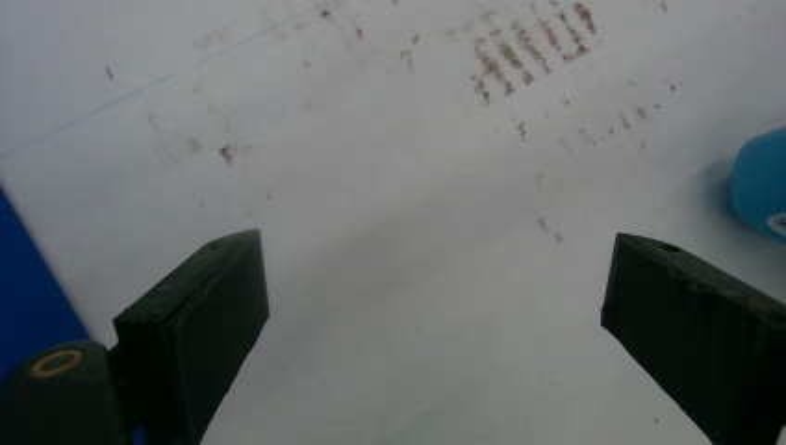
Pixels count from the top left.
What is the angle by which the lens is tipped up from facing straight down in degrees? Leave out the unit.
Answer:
8
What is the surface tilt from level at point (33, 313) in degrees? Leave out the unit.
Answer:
3
